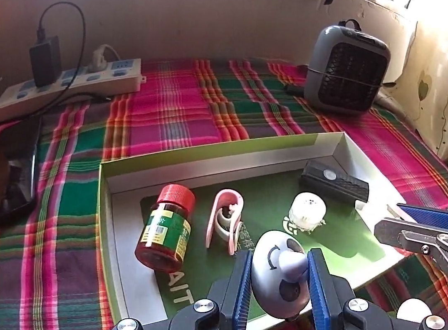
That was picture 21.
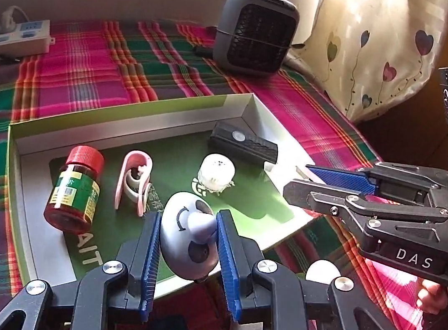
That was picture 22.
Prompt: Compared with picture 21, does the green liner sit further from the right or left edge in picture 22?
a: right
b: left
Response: a: right

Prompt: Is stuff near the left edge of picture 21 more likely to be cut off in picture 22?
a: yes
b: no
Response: a: yes

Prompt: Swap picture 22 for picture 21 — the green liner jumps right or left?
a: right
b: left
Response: a: right

